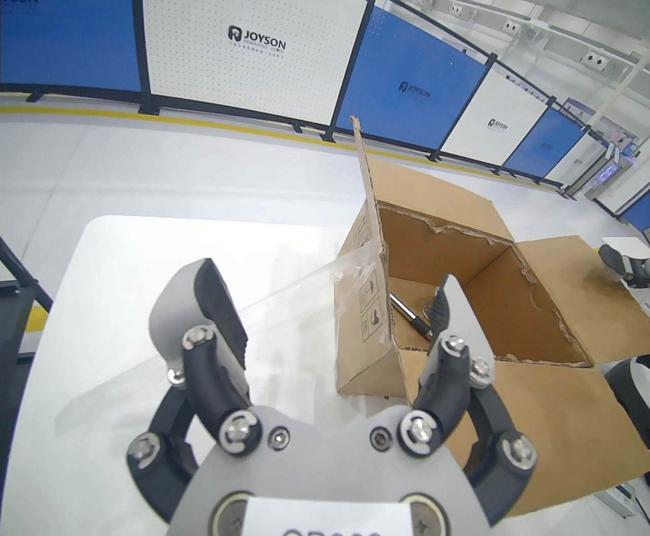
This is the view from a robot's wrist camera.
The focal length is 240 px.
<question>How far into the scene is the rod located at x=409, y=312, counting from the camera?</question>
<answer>It's roughly 0.428 m from the lens.</answer>
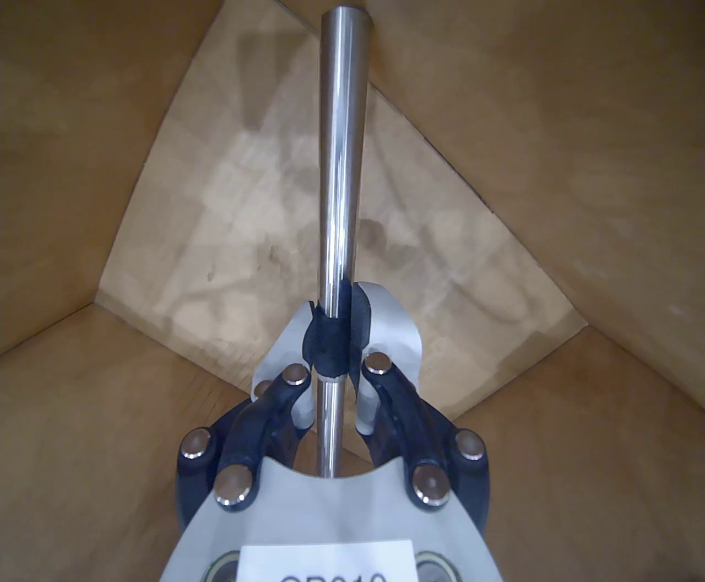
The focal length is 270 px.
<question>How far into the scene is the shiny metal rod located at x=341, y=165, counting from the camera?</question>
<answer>It's roughly 0.092 m from the lens.</answer>
